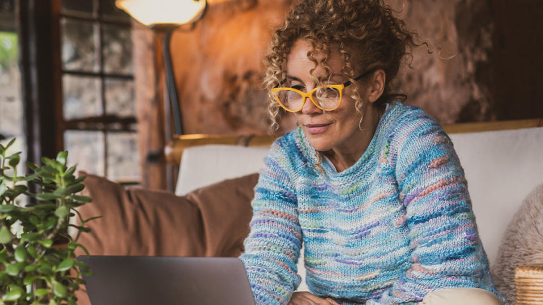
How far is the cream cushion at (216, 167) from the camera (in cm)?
224.2
